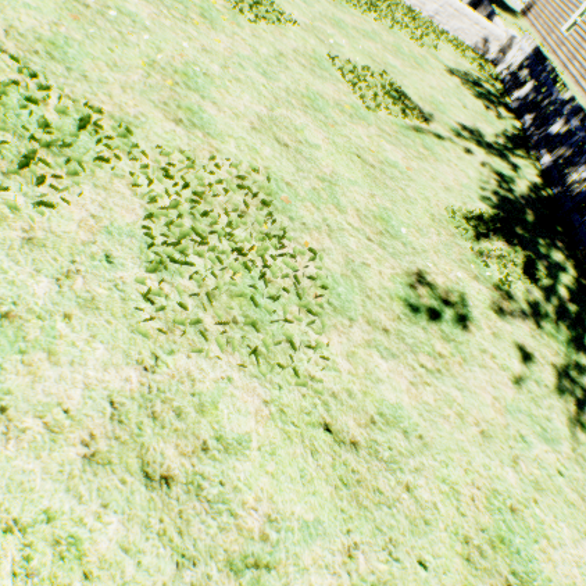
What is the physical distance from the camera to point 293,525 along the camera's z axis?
2.84 metres

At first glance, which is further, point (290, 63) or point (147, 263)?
point (290, 63)

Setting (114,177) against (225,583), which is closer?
(225,583)

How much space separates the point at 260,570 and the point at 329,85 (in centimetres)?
666

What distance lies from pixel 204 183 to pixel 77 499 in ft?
9.17

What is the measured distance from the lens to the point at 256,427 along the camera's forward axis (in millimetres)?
3102

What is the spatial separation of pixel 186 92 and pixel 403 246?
3.10 meters

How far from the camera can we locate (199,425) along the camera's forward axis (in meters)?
2.93

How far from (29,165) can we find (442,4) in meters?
14.0

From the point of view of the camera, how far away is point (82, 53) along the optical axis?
181 inches

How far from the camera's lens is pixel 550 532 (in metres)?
3.73

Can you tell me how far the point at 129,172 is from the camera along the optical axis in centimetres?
389

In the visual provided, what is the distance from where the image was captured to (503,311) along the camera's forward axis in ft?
17.7

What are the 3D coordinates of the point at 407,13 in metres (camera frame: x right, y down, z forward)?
(3.35, -8.20, 12.45)

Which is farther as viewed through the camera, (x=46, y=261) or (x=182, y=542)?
(x=46, y=261)

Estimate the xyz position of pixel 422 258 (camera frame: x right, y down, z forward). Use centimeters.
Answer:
(156, -42, 527)

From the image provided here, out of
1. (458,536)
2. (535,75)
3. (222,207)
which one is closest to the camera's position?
(458,536)

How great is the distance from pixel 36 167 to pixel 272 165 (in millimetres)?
2355

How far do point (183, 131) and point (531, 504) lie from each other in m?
4.78

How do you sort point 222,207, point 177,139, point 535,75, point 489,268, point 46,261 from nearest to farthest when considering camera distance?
point 46,261 → point 222,207 → point 177,139 → point 489,268 → point 535,75

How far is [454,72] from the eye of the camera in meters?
11.1

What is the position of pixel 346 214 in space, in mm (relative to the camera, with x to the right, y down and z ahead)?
(623, -920, 5084)

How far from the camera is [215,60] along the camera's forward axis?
19.0ft
